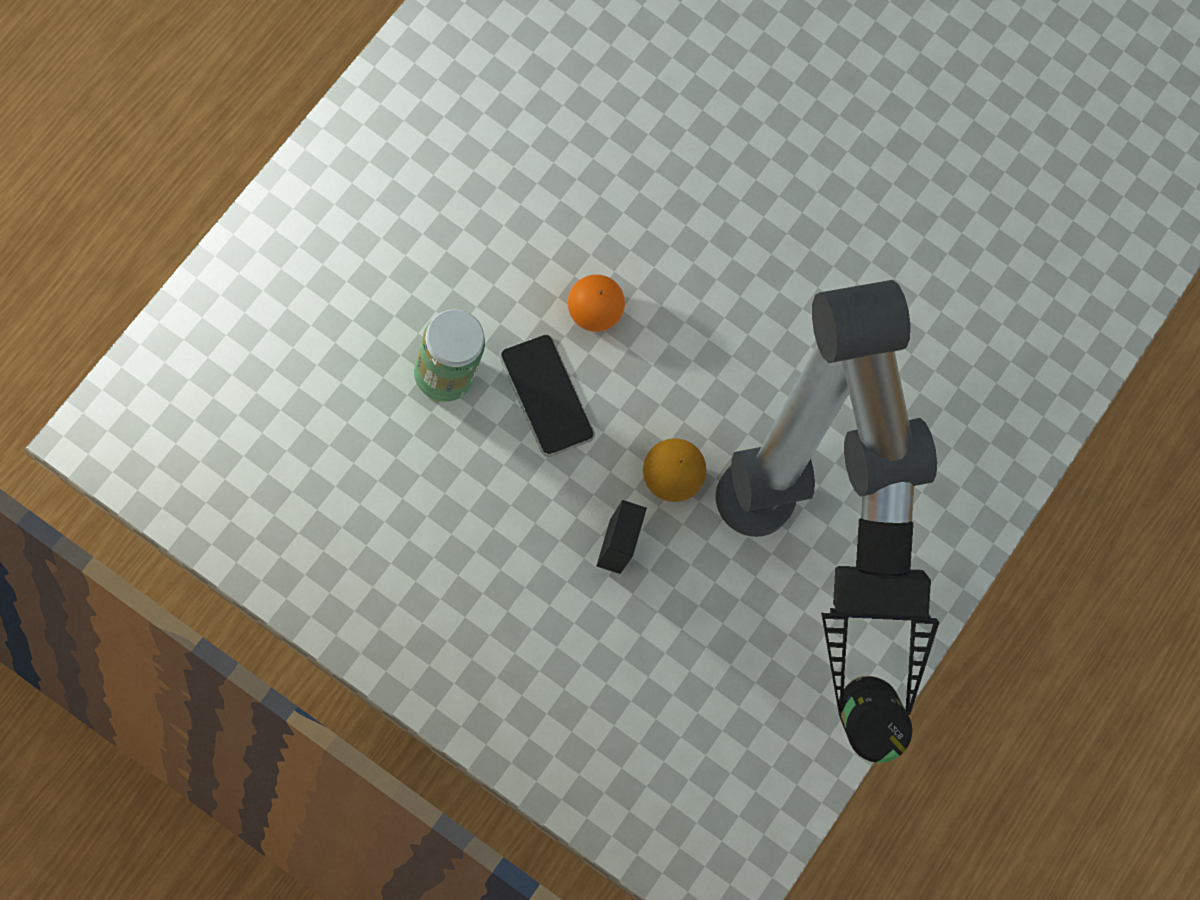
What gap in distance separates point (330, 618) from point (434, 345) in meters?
0.36

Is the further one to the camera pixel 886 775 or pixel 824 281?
pixel 886 775

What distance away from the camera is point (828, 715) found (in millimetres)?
3001

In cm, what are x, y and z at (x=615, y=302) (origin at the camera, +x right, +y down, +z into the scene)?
(2.0, -18.6, 304.9)

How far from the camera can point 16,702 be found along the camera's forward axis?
3538 mm

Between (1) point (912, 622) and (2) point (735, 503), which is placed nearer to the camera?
(1) point (912, 622)

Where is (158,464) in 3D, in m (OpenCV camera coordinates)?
(-0.540, 0.018, 2.957)

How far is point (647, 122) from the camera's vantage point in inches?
125.88

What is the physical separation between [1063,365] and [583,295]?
0.66m

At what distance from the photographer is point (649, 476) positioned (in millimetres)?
3001

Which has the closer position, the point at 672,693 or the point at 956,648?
the point at 672,693

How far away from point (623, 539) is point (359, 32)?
134.9 cm

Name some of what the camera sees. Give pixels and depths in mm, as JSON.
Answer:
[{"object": "phone", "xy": [547, 395], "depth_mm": 3055}, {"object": "box", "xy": [621, 537], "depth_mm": 2927}]

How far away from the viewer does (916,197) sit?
322.9 cm

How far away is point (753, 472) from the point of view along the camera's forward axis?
9.583 ft

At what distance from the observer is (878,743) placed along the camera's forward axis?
2673 millimetres

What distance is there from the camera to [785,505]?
303.5 cm

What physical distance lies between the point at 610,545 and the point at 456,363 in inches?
11.33
